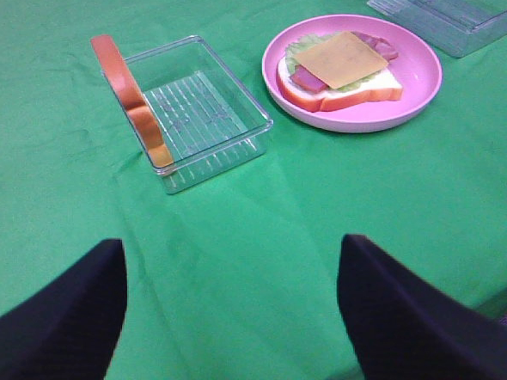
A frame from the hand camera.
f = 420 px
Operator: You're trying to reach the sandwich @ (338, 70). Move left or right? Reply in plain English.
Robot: Should be right.
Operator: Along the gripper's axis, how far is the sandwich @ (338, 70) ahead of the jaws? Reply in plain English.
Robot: 40.2 centimeters from the fingertips.
